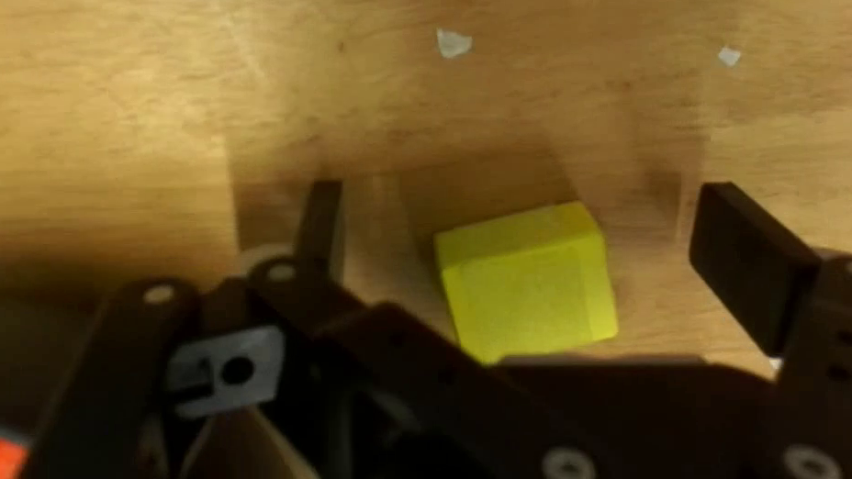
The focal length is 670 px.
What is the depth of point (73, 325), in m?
0.152
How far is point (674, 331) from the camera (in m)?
0.177
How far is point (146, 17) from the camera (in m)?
0.148
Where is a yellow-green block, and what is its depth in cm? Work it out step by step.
Location: (522, 261)
Endpoints: (449, 304), (606, 266)
Size in pixels = √((606 - 449)² + (304 - 266)²) = 162 px
Physical size ≈ 3.5 cm
Depth = focal length · physical size / size in pixels = 670 · 3.5 / 162 = 14.5 cm
